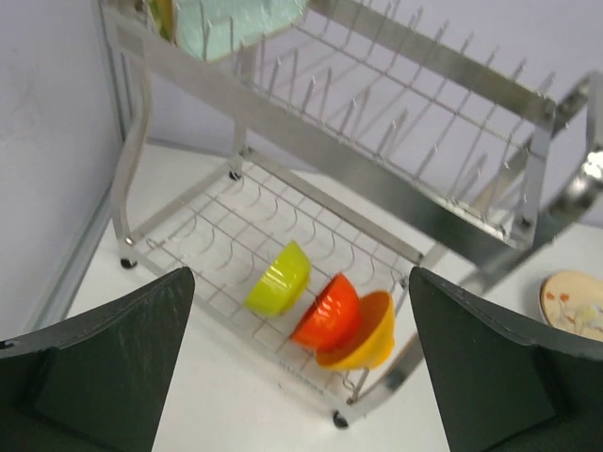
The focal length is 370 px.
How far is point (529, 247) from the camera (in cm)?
22.5
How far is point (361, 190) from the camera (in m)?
0.263
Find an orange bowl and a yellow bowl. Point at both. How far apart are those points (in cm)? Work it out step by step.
Orange bowl: pixel (332, 320), depth ≈ 43.4 cm
Yellow bowl: pixel (284, 282), depth ≈ 44.8 cm
Gap across the image ≈ 7.0 cm
Depth gap = 44.8 - 43.4 = 1.4 cm
Straight-line distance = sqrt(gap across the image^2 + depth gap^2) = sqrt(7.0^2 + 1.4^2) = 7.1 cm
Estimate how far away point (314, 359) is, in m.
0.510
